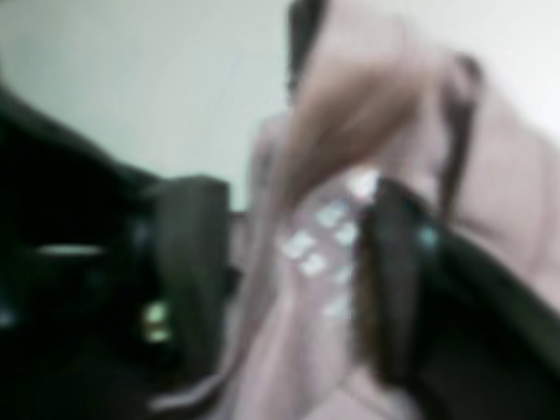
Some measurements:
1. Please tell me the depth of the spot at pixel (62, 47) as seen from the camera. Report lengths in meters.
0.242 metres
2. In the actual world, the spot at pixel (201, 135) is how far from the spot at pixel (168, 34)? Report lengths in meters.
0.053 metres
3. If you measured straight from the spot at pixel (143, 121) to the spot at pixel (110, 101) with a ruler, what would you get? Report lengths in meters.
0.023 metres
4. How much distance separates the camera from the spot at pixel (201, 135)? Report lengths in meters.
0.205 metres
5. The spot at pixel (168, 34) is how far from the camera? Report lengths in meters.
0.221 metres
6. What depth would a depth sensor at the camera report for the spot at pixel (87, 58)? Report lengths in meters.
0.235 metres
